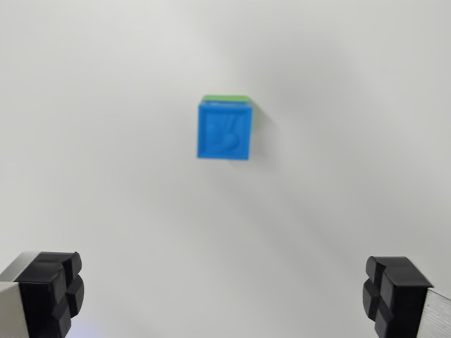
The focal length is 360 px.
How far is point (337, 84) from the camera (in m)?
0.45
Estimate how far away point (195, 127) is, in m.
0.46
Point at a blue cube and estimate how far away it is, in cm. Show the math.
Position in the image: (224, 115)
Edges: (199, 126), (250, 128)
Size in the image = √((250 - 199)² + (128 - 126)²) = 51 px
Real size ≈ 5.2 cm
Distance = focal length × real size / size in the image = 360 × 5.2 / 51 = 36.7 cm
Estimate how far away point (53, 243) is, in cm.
50.4
